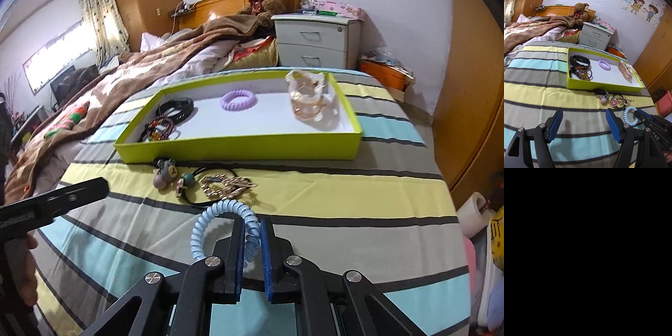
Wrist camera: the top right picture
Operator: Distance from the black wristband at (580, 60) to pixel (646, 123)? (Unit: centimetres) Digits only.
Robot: 26.5
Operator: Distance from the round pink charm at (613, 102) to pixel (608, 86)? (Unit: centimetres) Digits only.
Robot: 4.2
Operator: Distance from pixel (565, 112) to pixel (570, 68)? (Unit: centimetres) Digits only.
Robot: 12.5
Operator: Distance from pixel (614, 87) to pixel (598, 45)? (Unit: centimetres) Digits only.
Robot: 92.0
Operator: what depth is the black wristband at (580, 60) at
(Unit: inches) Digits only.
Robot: 10.0
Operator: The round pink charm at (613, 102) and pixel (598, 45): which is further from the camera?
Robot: pixel (598, 45)
